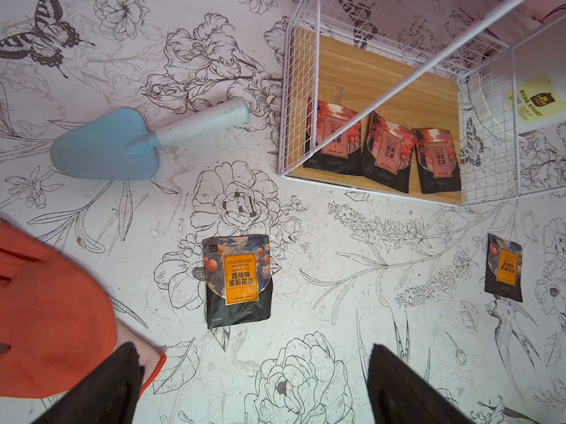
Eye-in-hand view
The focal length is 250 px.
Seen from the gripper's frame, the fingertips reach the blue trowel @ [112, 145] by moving 14.7 centimeters to the left, 3.4 centimeters up and 19.8 centimeters forward.
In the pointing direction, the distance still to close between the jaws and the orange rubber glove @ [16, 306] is 9.7 centimeters.
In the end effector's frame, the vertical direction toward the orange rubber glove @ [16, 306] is down.
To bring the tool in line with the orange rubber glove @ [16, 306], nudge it left.
